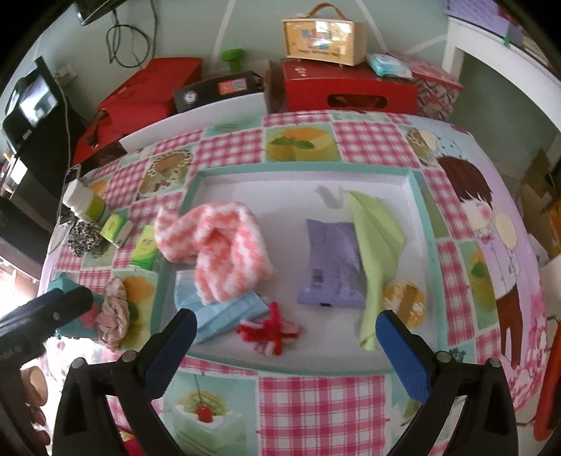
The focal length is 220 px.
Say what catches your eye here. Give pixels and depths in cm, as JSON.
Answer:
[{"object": "purple packet", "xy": [333, 260], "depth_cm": 20.5}, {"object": "blue face mask", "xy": [217, 316], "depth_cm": 18.9}, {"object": "pink-and-white striped towel", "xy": [224, 246], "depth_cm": 21.8}, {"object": "red-and-white yarn bow", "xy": [270, 328], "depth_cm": 17.8}, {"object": "white tray", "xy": [302, 170], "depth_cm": 26.4}, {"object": "green cloth", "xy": [375, 239], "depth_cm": 21.6}]

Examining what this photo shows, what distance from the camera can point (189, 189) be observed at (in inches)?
10.21

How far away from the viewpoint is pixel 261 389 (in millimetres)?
175

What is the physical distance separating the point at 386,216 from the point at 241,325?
7.66 inches

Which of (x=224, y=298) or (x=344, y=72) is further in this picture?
(x=344, y=72)

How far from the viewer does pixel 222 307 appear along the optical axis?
0.189 metres

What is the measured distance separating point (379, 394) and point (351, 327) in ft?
0.254

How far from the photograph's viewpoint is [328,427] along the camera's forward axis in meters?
0.149

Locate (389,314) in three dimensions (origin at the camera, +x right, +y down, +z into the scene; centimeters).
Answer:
(5.2, 3.3, 9.5)

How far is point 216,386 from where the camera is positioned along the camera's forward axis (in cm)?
18.0

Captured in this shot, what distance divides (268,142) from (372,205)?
20.0 centimetres

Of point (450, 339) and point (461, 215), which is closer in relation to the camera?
point (450, 339)

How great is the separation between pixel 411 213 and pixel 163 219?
30.3cm

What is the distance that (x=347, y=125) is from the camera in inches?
12.84

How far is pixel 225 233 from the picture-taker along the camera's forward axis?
0.217 meters

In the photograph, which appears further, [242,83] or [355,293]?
[242,83]

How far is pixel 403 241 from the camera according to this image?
222mm

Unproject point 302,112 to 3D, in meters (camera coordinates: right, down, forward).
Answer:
(0.035, -0.259, 0.356)
